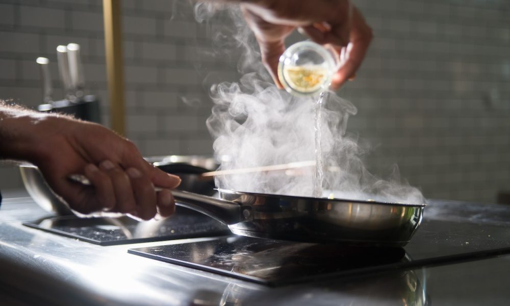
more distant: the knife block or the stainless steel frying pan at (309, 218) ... the knife block
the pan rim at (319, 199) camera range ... 1.04 m
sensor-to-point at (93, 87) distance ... 2.69 m
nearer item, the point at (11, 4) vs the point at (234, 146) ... the point at (234, 146)
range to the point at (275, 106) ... 1.86 m
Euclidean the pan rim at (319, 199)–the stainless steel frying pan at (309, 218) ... 0.03 m
